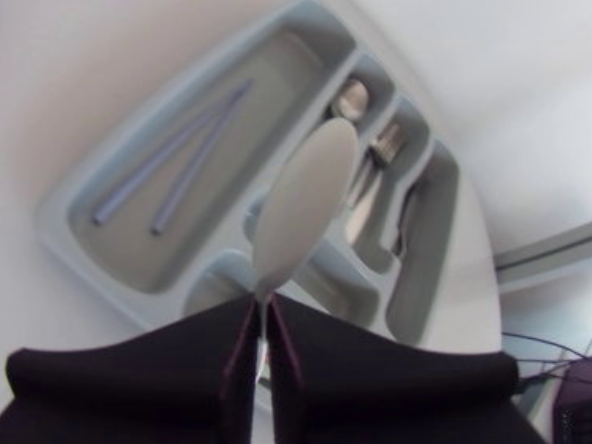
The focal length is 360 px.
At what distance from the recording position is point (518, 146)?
621 mm

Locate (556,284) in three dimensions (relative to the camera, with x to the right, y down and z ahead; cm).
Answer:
(71.8, 17.9, 79.4)

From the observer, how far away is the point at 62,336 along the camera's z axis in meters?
0.167

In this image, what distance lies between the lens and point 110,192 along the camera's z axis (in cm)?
20.7

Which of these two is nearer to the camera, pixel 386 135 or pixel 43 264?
pixel 43 264

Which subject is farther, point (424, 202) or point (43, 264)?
point (424, 202)

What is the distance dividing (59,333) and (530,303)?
109.9cm

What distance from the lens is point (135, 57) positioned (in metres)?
0.248

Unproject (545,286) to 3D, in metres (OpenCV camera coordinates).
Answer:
(0.688, 0.183, 0.812)

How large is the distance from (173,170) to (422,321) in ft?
0.786

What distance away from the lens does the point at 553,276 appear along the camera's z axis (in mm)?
478

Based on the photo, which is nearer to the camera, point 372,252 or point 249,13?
point 372,252

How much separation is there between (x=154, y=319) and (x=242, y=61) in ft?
0.828

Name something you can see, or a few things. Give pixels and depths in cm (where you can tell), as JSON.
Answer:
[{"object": "organizer", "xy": [84, 199], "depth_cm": 18.0}, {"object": "spoon", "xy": [307, 199]}]

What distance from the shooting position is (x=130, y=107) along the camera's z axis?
0.235 m

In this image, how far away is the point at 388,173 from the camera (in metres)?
0.382

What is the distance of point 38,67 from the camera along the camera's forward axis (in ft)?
0.635

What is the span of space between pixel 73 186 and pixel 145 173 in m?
0.066
